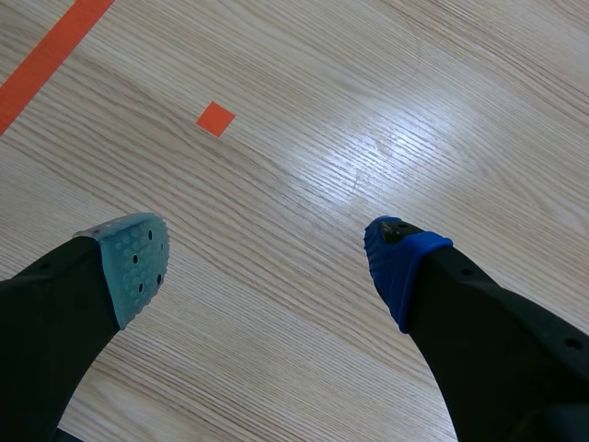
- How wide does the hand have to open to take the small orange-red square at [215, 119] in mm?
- 20mm
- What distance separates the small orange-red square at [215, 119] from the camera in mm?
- 254mm
